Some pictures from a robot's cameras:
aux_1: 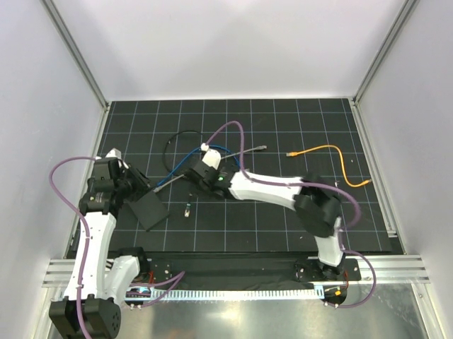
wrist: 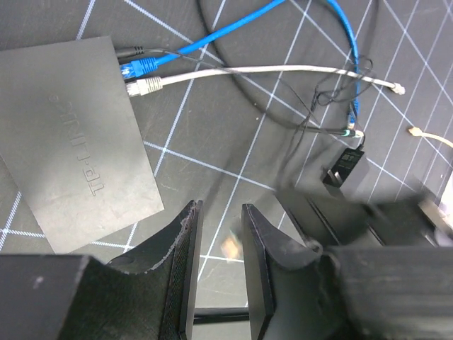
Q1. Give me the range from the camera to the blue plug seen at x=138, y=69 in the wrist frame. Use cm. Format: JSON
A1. {"estimate_cm": 23.8}

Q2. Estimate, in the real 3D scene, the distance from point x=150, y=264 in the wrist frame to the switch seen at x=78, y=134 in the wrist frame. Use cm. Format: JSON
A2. {"estimate_cm": 18.7}

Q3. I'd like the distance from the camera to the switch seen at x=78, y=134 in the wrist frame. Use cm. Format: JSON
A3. {"estimate_cm": 21.6}

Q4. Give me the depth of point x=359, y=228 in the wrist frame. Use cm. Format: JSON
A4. {"estimate_cm": 21.2}

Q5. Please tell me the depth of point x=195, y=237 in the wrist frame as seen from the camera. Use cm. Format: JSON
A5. {"estimate_cm": 12.5}

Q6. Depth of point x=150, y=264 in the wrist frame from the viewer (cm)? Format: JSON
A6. {"estimate_cm": 6.6}

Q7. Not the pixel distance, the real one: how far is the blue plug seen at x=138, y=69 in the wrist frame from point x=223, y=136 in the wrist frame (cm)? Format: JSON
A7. {"estimate_cm": 11.9}

